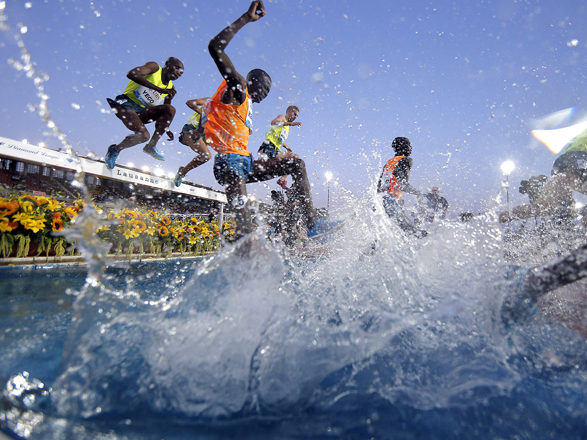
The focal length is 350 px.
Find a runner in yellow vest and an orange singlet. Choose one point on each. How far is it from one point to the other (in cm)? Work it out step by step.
Runner in yellow vest: pixel (146, 106), depth ≈ 350.2 cm
Orange singlet: pixel (228, 124), depth ≈ 239.9 cm
Offset in the image plane ≈ 113.3 cm
Depth offset = 350.2 - 239.9 = 110.3 cm
Straight-line distance = sqrt(offset in the image plane^2 + depth offset^2) = sqrt(113.3^2 + 110.3^2) = 158.1 cm
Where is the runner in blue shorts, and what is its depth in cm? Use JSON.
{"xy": [193, 140], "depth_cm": 349.7}
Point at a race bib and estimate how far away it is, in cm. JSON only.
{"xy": [249, 116], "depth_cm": 249.7}
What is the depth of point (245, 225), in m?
2.285
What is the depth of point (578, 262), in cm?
142.5
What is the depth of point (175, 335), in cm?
136.9
